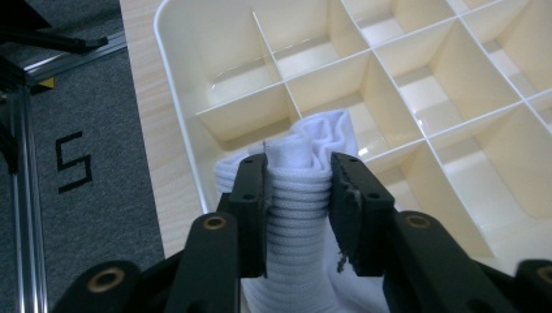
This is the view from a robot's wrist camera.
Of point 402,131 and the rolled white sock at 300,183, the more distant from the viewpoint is point 402,131.
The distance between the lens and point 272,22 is 8.2 inches.
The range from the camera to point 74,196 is 36.3 inches.
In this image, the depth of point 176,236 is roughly 7.9 inches.
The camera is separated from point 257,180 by 3.3 inches.
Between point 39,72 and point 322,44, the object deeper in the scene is point 39,72.
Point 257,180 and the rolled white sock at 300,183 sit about 0.6 inches from each other.
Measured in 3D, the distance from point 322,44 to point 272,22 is 1.8 inches.
